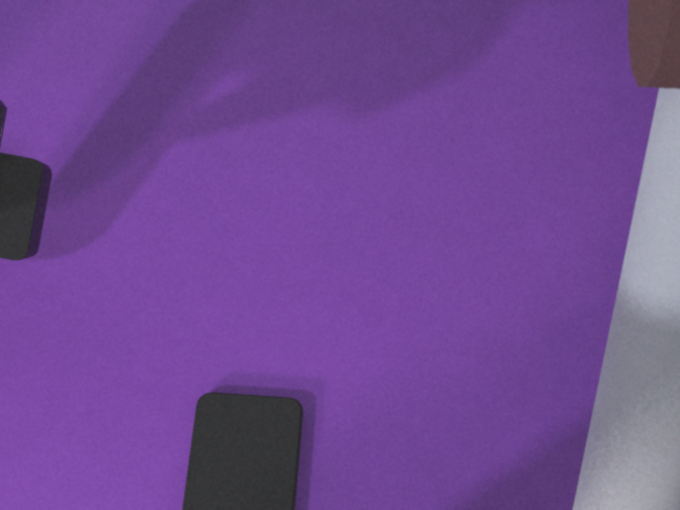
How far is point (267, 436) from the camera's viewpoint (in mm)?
888

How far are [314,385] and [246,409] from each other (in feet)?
0.170

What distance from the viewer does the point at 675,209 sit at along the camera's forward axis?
48.0cm

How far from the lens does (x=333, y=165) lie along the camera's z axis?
1022 millimetres

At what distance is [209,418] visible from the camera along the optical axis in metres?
0.894

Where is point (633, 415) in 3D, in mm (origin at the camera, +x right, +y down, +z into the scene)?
(119, 65, 538)

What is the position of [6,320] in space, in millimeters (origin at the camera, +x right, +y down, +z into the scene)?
(-235, 46, 940)

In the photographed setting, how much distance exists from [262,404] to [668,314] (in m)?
0.441

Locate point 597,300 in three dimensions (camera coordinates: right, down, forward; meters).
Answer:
(0.186, 0.033, 0.963)

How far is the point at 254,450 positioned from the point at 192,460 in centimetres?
4.1

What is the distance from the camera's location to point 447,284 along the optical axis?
38.05 inches

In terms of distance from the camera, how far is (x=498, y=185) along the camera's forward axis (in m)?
1.016

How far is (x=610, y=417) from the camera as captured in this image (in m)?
0.550

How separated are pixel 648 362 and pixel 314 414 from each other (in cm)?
41.5

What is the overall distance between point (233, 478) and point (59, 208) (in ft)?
0.847

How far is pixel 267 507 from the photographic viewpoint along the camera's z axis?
0.861 m

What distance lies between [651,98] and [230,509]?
48.0cm

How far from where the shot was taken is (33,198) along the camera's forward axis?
2.405ft
